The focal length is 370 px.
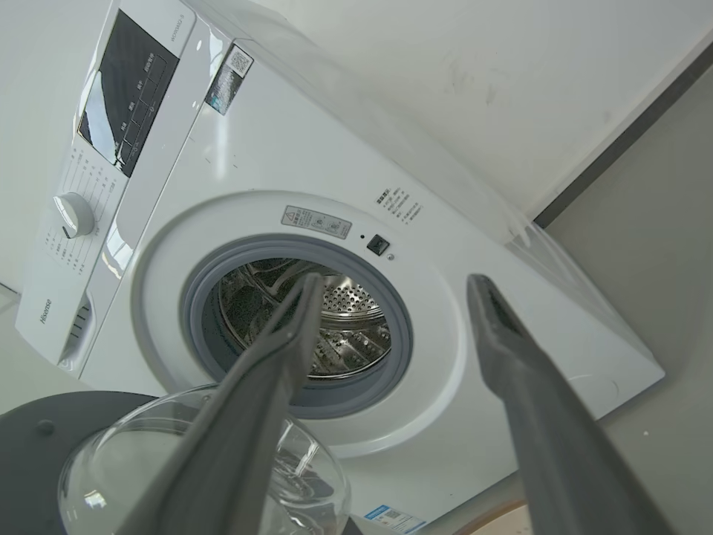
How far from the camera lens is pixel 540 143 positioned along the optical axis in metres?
0.902

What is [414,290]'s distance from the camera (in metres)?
0.488

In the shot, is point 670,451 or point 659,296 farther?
point 659,296

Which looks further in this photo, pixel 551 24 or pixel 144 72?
pixel 551 24

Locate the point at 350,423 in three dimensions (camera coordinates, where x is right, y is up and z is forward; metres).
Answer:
(-0.011, -0.266, 0.633)

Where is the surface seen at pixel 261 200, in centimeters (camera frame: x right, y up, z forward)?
(-11.3, 8.0, 45.0)

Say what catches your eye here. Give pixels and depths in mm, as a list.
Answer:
- washing machine (451,297): 478 mm

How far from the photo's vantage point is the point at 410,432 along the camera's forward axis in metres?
0.607

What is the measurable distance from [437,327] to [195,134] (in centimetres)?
38.0

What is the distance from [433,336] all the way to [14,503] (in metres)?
0.450

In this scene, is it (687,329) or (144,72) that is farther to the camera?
(687,329)

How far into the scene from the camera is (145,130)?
416 millimetres

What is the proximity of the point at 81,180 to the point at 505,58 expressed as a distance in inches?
34.00

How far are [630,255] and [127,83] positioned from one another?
0.873 meters

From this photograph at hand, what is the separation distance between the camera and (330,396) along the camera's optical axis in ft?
2.136

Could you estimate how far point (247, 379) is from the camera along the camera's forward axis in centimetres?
7.9

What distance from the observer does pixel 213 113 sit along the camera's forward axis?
394 millimetres

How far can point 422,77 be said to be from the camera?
2.877 ft
